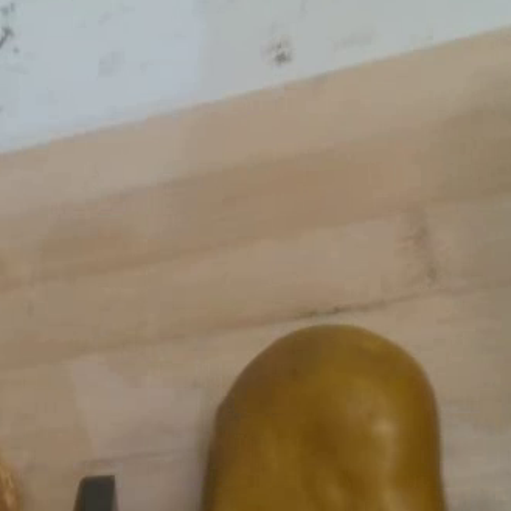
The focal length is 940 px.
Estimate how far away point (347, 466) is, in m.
0.207
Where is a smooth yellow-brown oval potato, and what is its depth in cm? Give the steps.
Location: (326, 485)
Edge pixels: (203, 499), (439, 476)
Size in the image = √((439 − 203)² + (499 − 476)²) = 237 px
Physical size ≈ 5.4 cm
Depth = focal length × physical size ÷ size in the image = 940 × 5.4 ÷ 237 = 21.4 cm
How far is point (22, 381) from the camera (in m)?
0.291
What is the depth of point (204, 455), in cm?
26.9
